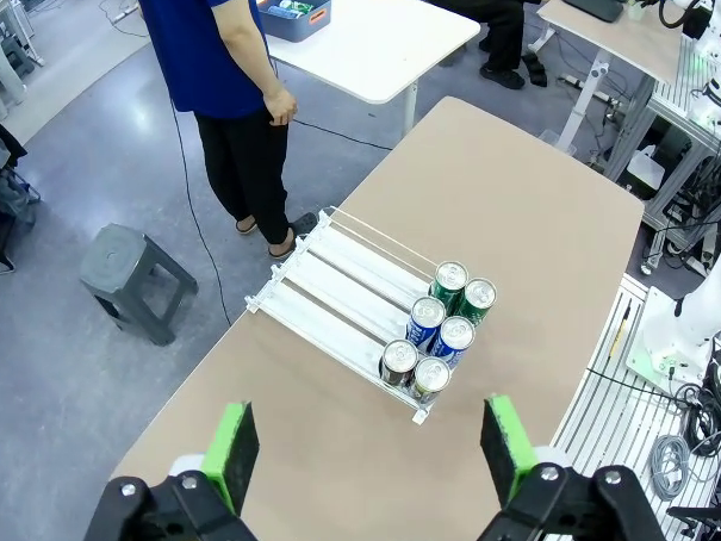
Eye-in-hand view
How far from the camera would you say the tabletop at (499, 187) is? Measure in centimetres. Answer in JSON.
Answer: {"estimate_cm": 91.0}
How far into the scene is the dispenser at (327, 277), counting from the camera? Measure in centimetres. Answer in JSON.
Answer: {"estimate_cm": 81.1}
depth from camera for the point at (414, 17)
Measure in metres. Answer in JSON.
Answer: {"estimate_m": 1.212}
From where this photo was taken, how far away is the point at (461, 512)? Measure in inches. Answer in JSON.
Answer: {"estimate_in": 24.0}
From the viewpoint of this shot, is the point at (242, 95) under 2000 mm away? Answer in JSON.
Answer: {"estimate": true}
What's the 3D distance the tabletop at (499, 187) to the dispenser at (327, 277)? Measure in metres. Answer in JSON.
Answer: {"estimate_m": 0.433}
